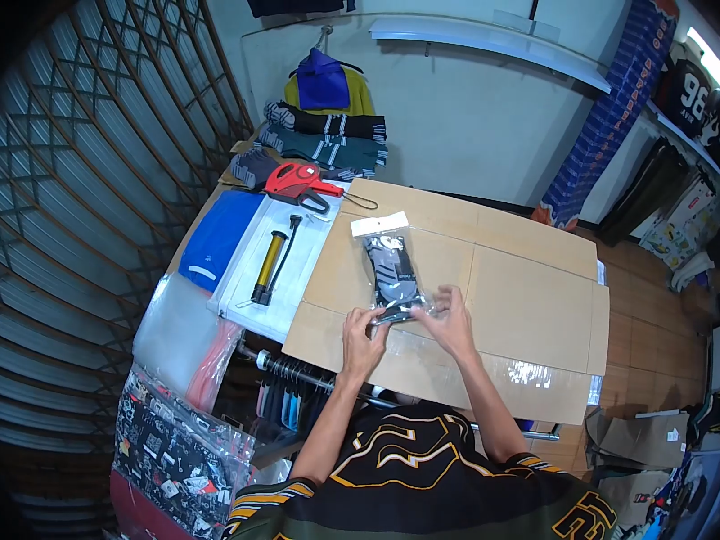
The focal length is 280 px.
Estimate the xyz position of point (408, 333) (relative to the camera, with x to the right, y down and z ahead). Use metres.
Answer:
(0.103, 0.135, 0.575)

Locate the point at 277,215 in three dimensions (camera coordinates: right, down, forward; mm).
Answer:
(-231, -151, 740)

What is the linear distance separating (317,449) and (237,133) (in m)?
2.039

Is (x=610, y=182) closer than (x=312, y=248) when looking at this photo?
No

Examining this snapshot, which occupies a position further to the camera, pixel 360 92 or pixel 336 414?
pixel 360 92

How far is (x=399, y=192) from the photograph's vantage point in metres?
0.706

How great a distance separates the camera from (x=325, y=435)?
1.457ft

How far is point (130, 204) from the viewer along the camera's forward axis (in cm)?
109.4

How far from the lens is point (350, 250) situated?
0.662m

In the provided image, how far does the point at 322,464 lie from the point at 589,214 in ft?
7.180

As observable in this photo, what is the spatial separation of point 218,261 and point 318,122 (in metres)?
0.634

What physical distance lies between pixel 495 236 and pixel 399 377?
0.412m

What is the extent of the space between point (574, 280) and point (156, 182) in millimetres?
1923

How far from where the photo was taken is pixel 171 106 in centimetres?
111.4

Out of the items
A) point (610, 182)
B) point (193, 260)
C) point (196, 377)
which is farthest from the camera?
point (610, 182)

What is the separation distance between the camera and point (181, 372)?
608 mm

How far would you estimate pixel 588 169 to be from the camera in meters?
1.064

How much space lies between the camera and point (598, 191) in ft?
4.540

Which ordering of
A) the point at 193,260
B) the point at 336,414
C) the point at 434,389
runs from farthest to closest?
the point at 193,260
the point at 434,389
the point at 336,414

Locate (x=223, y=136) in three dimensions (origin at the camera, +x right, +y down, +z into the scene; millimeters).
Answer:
(-965, -932, 1601)

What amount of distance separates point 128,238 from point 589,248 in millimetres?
1996

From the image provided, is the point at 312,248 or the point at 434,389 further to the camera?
the point at 312,248

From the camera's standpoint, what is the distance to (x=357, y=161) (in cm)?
94.9
